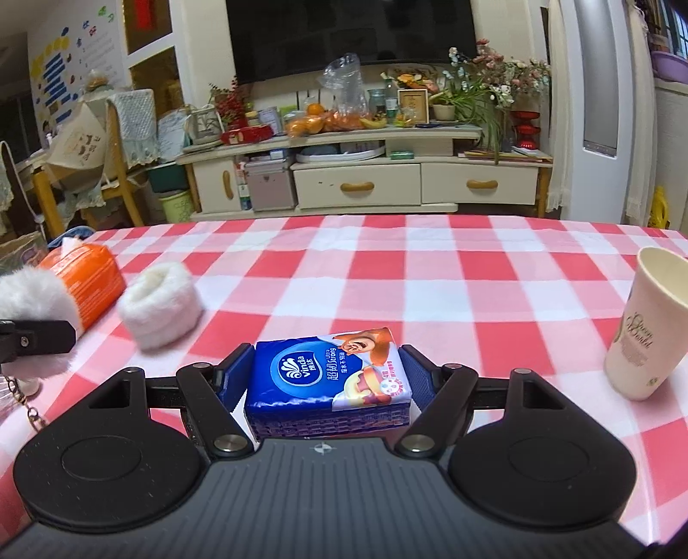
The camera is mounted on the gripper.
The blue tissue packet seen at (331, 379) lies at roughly 0.104 m from the camera.
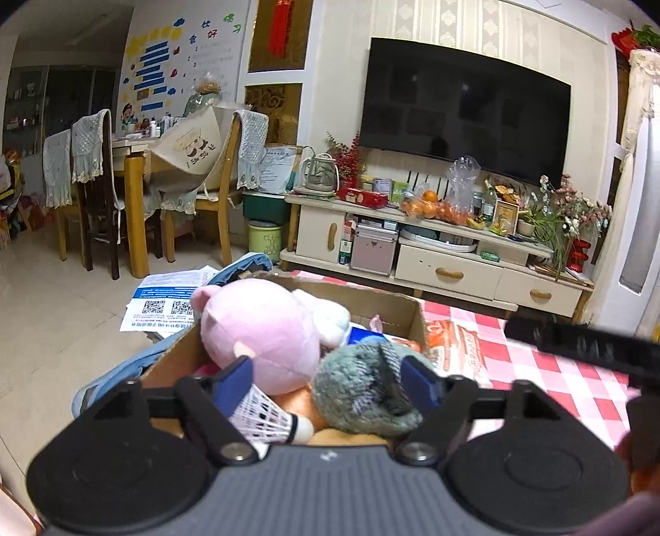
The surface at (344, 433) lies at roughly 0.204 m from the camera.
